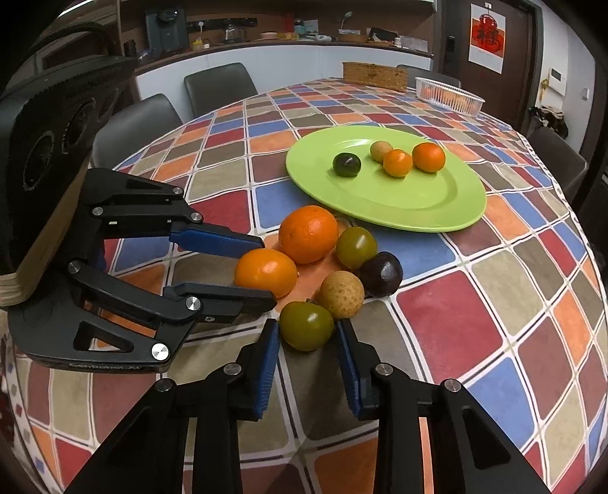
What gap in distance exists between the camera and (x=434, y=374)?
0.356ft

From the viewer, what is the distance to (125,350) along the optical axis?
6.6 centimetres

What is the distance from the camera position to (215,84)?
80.0cm

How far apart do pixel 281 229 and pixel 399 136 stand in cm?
24.5

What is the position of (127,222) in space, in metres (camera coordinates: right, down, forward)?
(-0.101, -0.022, 0.102)

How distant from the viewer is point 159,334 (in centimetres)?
7.9

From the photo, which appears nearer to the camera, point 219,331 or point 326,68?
point 219,331

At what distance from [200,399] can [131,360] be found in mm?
33

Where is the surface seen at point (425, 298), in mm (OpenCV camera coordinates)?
(78, 24, 140)

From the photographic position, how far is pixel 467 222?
6.14 inches

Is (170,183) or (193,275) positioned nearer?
(193,275)

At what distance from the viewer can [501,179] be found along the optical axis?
0.820ft

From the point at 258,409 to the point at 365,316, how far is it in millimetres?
88

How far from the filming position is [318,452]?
88mm

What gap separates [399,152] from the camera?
0.206 meters

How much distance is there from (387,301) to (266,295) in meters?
0.075

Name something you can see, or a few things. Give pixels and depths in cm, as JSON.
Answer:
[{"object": "green fruit", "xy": [307, 326], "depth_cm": 10.7}]
